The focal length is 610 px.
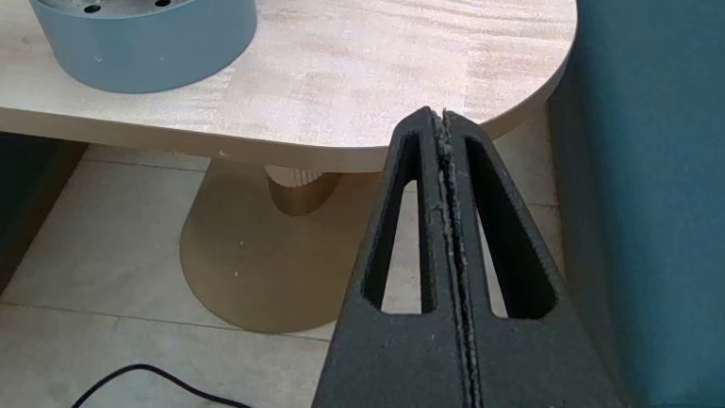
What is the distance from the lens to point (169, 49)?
31.5 centimetres

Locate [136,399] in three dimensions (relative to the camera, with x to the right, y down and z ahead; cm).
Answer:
(-34.9, 30.0, 97.1)

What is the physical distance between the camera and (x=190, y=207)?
46.34 inches

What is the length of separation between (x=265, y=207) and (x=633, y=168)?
0.695 meters

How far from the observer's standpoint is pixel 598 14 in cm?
87.2

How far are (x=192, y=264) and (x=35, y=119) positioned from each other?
80.3 centimetres

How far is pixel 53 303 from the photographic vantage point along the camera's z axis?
41.78 inches

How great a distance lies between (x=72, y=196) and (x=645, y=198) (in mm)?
1025

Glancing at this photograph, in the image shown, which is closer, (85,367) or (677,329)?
(677,329)

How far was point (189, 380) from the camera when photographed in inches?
38.98

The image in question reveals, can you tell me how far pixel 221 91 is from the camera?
1.095 feet

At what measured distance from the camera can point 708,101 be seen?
2.492ft

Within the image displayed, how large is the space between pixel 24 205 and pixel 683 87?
1060 millimetres

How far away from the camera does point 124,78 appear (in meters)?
0.322

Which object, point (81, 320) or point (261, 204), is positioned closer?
point (81, 320)

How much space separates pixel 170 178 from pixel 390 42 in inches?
37.42

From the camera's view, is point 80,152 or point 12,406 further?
point 80,152

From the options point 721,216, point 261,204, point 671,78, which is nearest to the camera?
point 721,216

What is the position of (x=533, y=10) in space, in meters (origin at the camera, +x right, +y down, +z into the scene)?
(0.110, -0.125, 0.380)

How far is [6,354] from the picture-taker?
101.2 centimetres

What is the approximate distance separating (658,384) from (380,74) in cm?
41.6

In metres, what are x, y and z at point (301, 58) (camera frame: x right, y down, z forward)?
(-0.036, -0.085, 0.350)

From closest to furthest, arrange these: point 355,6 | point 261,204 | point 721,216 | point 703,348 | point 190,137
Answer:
point 190,137 → point 355,6 → point 703,348 → point 721,216 → point 261,204
